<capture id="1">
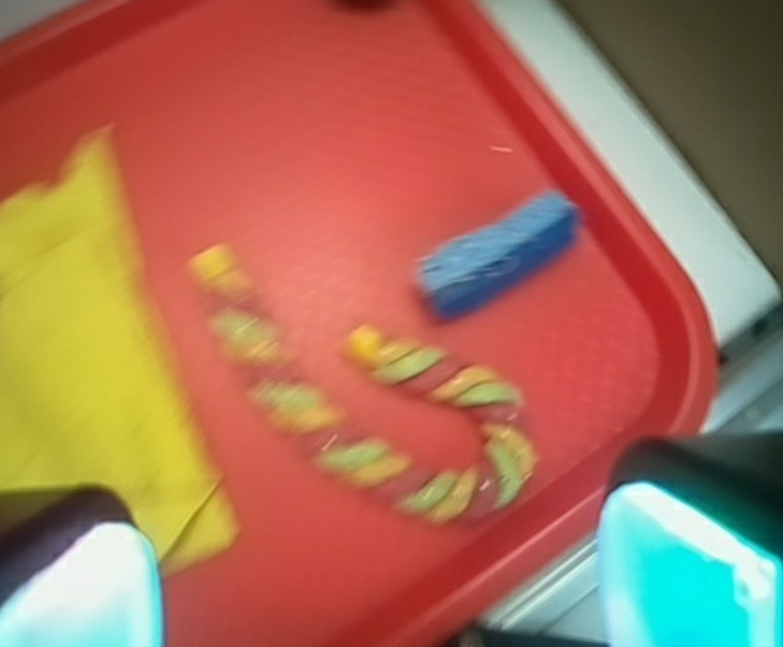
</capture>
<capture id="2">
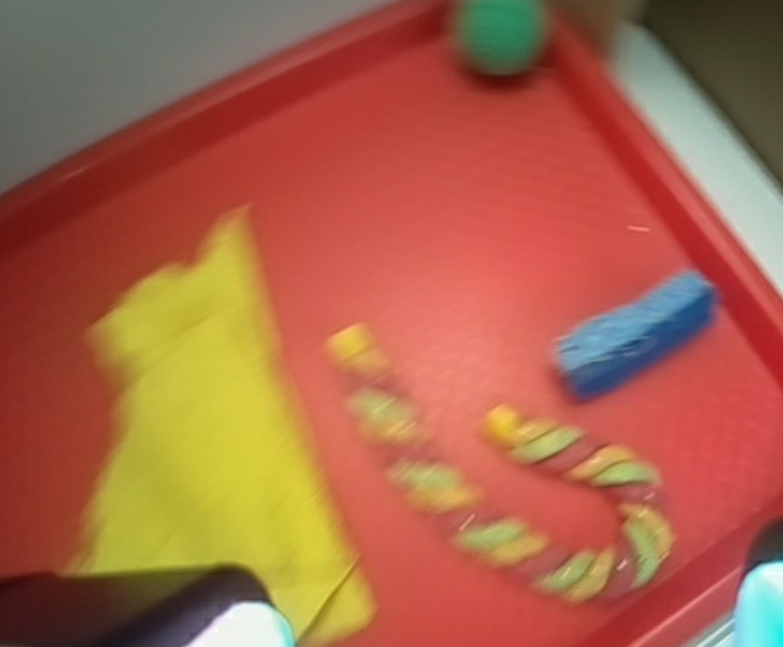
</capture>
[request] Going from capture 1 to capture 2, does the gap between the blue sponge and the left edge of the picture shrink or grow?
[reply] Grow.
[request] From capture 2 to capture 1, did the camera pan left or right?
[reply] Right.
